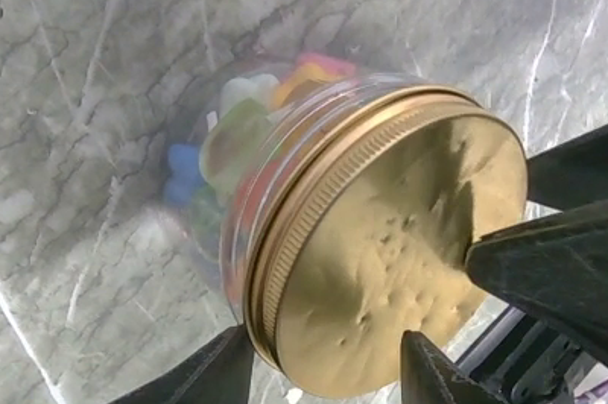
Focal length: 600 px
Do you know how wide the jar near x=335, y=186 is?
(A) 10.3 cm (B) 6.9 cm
(B) 6.9 cm

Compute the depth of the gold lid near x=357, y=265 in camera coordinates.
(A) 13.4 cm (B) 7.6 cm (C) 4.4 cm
(A) 13.4 cm

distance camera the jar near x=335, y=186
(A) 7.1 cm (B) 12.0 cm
(B) 12.0 cm

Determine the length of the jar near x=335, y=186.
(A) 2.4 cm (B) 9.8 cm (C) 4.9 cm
(B) 9.8 cm

